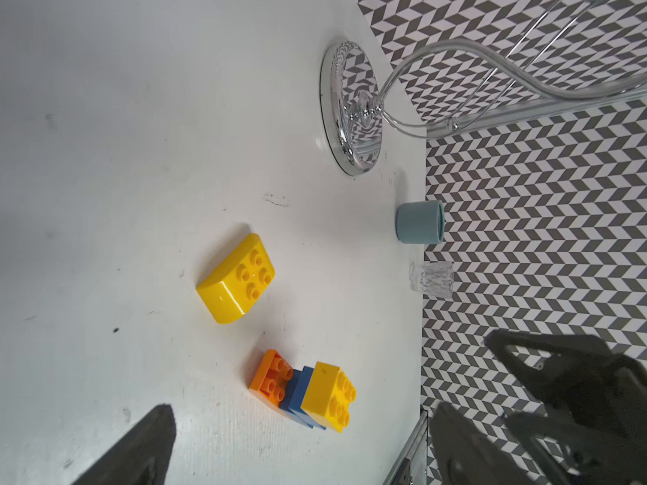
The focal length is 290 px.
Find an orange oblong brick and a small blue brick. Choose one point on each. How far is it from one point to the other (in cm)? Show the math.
Orange oblong brick: at (273, 375), depth ~ 24.2 cm
Small blue brick: at (287, 396), depth ~ 24.6 cm
Offset across the image ~ 2.2 cm
Depth offset = 24.6 - 24.2 = 0.4 cm
Total distance = sqrt(offset across the image**2 + depth offset**2) = sqrt(2.2**2 + 0.4**2) = 2.2 cm
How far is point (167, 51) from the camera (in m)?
0.184
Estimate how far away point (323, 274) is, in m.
0.340
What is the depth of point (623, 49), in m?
0.504
